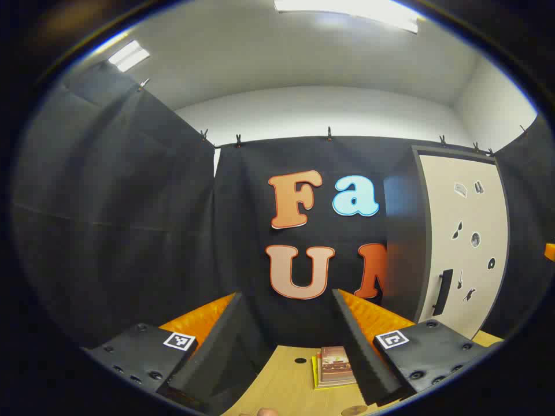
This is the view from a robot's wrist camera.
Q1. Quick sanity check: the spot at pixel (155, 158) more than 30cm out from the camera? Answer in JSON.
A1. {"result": true}

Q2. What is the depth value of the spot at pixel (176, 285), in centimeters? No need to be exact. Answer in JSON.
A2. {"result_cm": 64}

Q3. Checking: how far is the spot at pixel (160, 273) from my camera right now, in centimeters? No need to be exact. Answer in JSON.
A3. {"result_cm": 59}

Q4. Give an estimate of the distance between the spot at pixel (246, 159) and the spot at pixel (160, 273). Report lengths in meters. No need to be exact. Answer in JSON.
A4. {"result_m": 0.94}

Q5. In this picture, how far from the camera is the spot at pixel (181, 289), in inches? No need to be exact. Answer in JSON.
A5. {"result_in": 26}

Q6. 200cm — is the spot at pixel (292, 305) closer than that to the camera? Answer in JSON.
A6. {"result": true}

